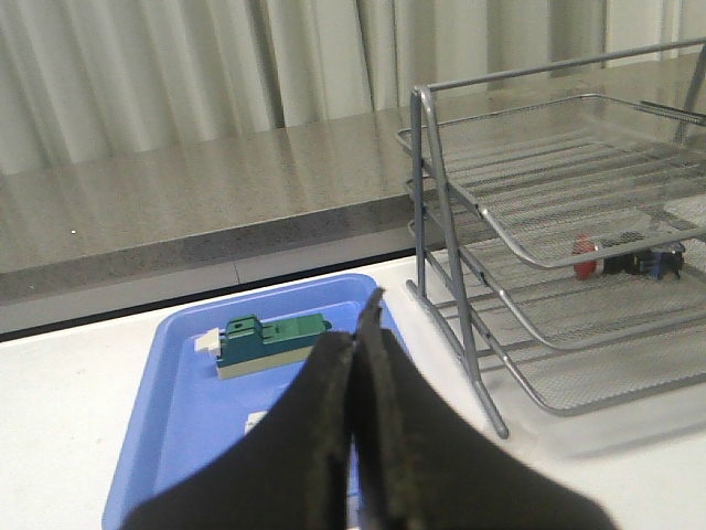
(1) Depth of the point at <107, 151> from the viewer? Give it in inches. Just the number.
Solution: 49
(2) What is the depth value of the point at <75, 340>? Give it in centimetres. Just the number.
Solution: 68
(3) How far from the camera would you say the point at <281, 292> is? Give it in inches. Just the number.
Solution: 26
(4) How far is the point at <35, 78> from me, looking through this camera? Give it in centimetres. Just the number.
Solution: 117
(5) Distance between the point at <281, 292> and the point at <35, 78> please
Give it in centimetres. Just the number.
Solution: 88
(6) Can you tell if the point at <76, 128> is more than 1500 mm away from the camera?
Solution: No.
